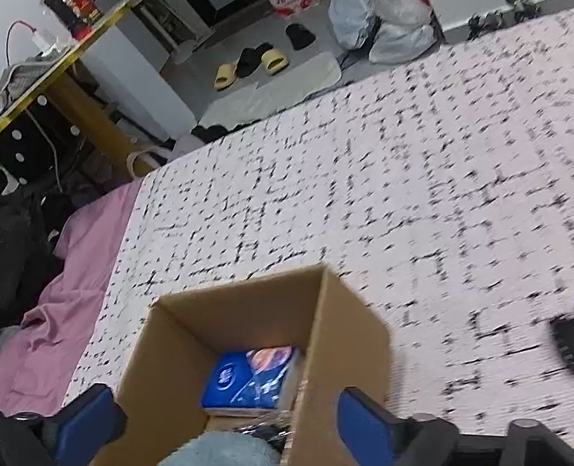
Locate the open cardboard box and estimate the distance from the camera (millimetres). (349, 342), 252 mm
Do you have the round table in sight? no
